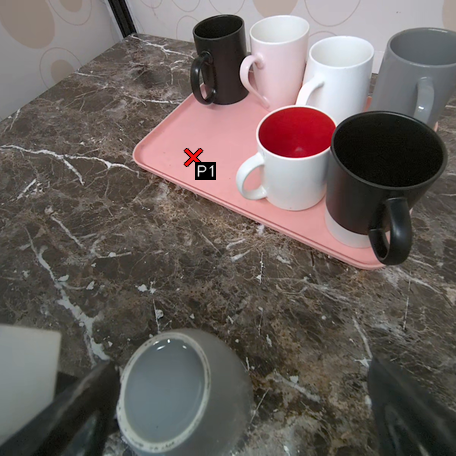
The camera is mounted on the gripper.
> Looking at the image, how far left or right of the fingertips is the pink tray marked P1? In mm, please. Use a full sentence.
Seen from the wrist camera, the pink tray marked P1 is offset from the fingertips by 70 millimetres left.
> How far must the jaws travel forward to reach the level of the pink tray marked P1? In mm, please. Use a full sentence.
Looking down the gripper's axis, the fingertips are behind the pink tray marked P1 by 324 millimetres.
